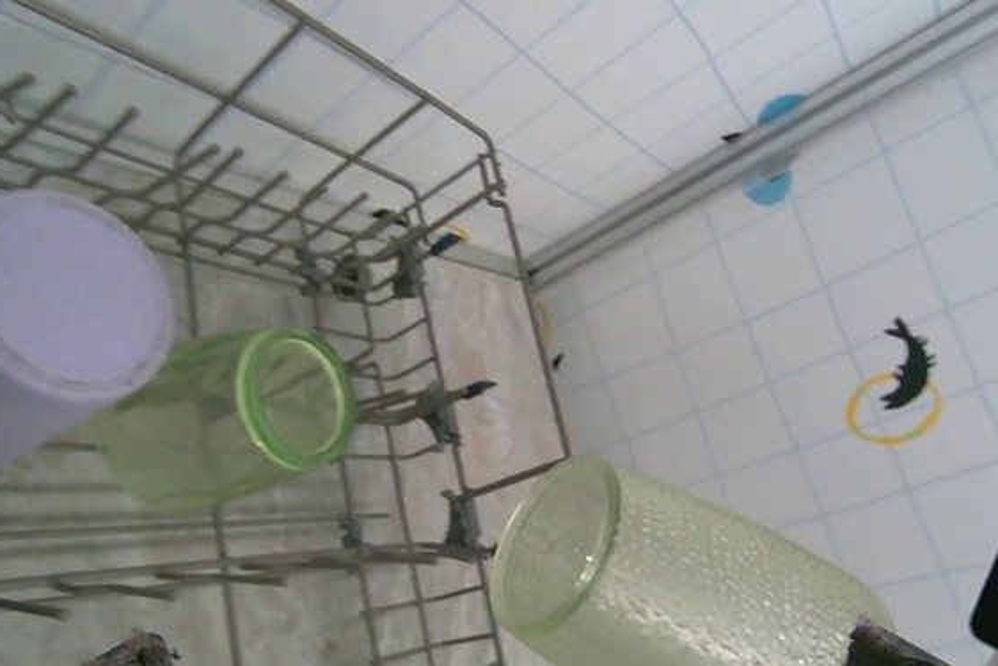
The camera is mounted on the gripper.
### Answer true or false: the green tumbler is to the left of the lavender cup.
False.

### Which direction, left or right, must x grow across the image so that the green tumbler gets a smaller x than the lavender cup?
Left.

### If this were one lens of a stereo pair, which would show the smaller disparity between left and right images: the lavender cup or the green tumbler?
The green tumbler.

